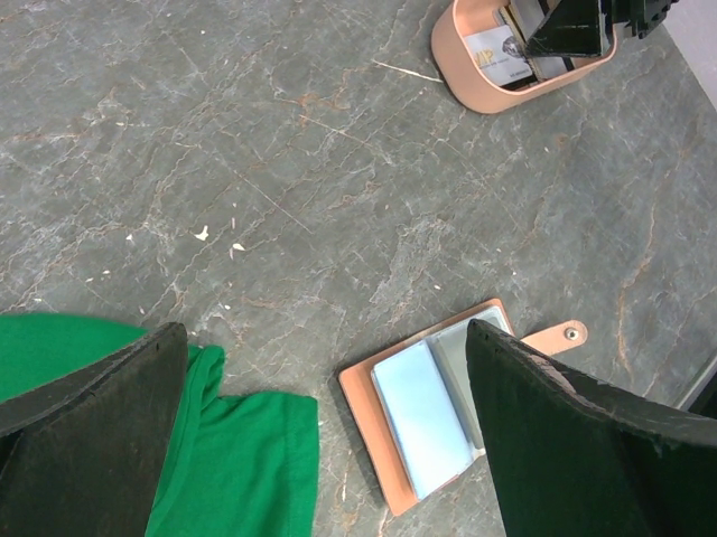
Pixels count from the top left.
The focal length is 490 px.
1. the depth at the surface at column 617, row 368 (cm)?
44.9cm
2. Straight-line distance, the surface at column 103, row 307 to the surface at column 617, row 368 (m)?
0.428m
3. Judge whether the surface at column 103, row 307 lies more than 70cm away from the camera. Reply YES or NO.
NO
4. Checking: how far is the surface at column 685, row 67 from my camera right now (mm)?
592mm
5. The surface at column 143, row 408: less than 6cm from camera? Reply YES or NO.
NO
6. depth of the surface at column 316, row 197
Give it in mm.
362mm
